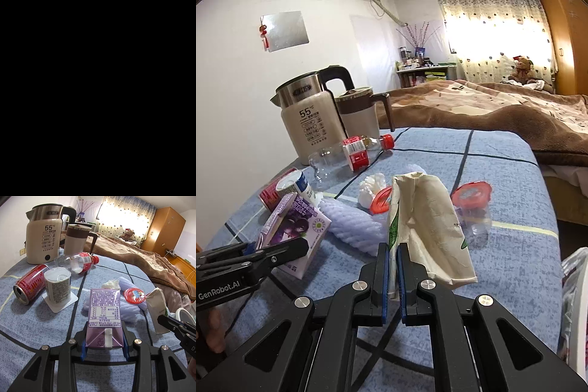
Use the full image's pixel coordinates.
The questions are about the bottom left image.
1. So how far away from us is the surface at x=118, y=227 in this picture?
210.4 cm
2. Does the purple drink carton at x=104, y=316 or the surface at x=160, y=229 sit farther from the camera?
the surface at x=160, y=229
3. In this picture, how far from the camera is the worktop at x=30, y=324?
12.2 cm
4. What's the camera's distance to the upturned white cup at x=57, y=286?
13.6 cm
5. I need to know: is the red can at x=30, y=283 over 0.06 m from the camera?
yes
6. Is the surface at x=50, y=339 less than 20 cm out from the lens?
yes
